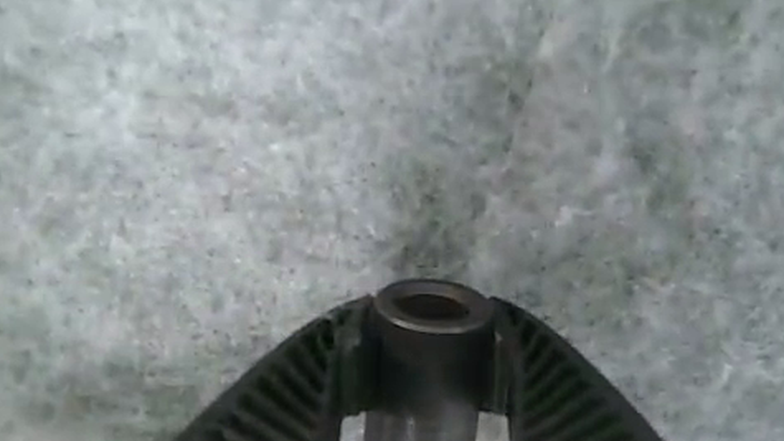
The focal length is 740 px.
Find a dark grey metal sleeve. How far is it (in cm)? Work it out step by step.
Position in the image: (429, 326)
Endpoints: (377, 400), (479, 404)
Apparent size = sqrt((479 - 377)**2 + (404 - 400)**2) = 102 px
Actual size ~ 1.6 cm
Depth = focal length * actual size / apparent size = 740 * 1.6 / 102 = 11.6 cm
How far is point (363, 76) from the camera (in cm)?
12.8
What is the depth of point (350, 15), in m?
0.126
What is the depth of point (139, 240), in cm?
13.4
